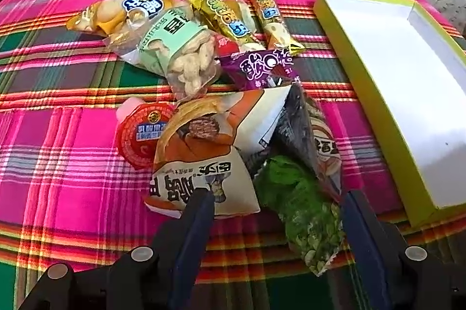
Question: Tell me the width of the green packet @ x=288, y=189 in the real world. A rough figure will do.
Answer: 26 millimetres

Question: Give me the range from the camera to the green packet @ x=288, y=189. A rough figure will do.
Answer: 156 millimetres

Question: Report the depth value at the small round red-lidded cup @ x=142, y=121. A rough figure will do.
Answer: 169 millimetres

